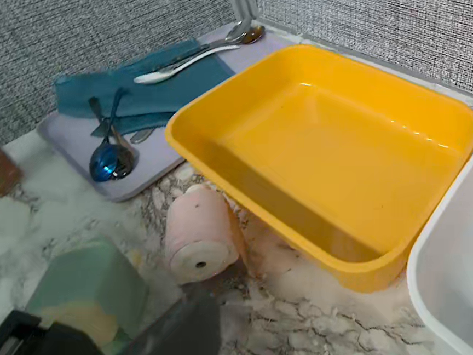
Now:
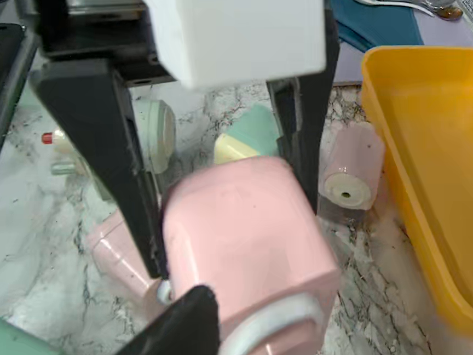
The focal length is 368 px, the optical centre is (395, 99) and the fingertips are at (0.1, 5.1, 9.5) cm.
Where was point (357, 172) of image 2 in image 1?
[197, 237]
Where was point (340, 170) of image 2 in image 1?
[179, 247]
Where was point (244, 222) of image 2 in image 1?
out of view
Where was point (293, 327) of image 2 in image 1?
out of view
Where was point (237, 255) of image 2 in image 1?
out of view
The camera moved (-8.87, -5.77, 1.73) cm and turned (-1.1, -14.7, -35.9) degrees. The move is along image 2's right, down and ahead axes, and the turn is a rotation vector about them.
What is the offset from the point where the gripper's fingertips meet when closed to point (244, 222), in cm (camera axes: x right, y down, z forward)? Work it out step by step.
Match in image 1: out of view, so can't triangulate
Depth ≈ 13.6 cm
Right of the camera ≈ -5.6 cm
Down from the camera ≈ 4.3 cm
Offset = (right, down, depth) − fingertips = (-5.6, 4.3, 13.6) − (0.1, 5.1, 9.5) = (-5.7, -0.8, 4.1) cm
Between the fingers? no
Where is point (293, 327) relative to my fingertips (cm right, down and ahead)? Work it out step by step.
Match in image 1: out of view, so can't triangulate
Depth ≈ 12.3 cm
Right of the camera ≈ -3.4 cm
Down from the camera ≈ 7.1 cm
Offset = (right, down, depth) − fingertips = (-3.4, 7.1, 12.3) − (0.1, 5.1, 9.5) = (-3.5, 2.0, 2.8) cm
Between the fingers? no
